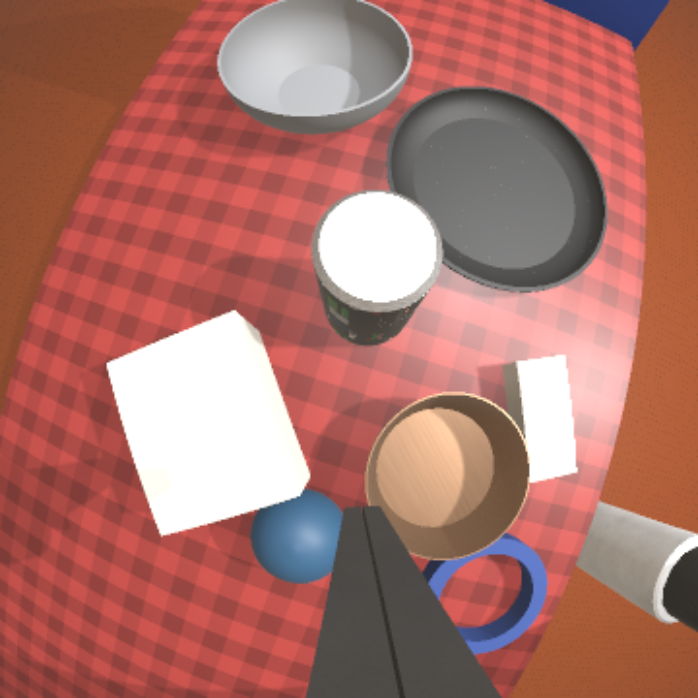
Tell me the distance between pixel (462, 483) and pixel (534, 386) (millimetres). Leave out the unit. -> 89
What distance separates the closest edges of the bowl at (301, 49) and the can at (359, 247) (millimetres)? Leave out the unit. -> 97
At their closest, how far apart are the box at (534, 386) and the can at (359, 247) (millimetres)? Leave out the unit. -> 82
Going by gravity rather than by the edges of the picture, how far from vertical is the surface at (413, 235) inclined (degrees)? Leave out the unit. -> 90
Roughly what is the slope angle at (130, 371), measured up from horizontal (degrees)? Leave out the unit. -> 0
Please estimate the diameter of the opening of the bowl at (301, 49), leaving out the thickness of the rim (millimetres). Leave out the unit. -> 156
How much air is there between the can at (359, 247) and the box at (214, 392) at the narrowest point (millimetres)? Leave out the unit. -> 52
